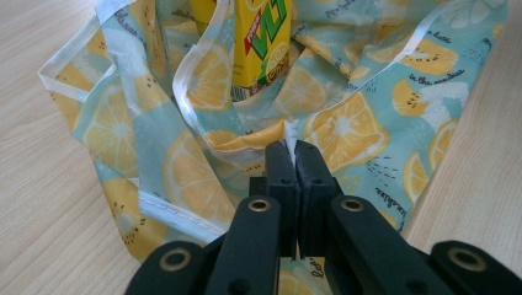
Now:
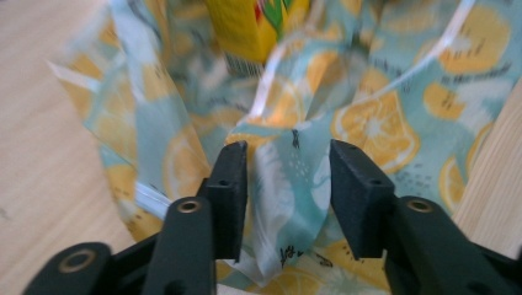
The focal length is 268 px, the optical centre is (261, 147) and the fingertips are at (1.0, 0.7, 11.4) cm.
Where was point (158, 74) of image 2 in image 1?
[150, 85]
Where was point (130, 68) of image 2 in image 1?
[122, 80]
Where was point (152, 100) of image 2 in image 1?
[146, 110]
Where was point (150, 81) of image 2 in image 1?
[143, 93]
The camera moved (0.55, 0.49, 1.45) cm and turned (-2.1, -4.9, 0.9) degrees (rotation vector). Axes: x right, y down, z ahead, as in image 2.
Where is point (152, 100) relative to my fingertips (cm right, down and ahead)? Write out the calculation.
In image 1: (146, 110)
Lens distortion: small
Corrected for the turn = (146, 110) rotated by (2.1, 4.9, -0.9) degrees = (171, 103)
Disparity in x = 171 - 152 = 19 px
Pixels from centre = 171 - 261 = -90 px
Depth = (focal length * move right - pixels from centre * move ahead) / disparity = (268 * 0.55 - (-90) * 1.45) / 19 = (147.4 - (-130.5)) / 19 = 277.9 / 19 = 14.6 cm
Right of the camera = (x - centre x) * depth / focal length = (152 - 261) * 14.6 / 268 = -5.9 cm
Down from the camera = (y - centre y) * depth / focal length = (100 - 147) * 14.6 / 268 = -2.6 cm
Offset = (right, down, depth) - fingertips = (-5.9, -2.6, 14.6) - (1.0, 0.7, 11.4) = (-6.9, -3.3, 3.2) cm
Would closing now pinch that exact spot? no
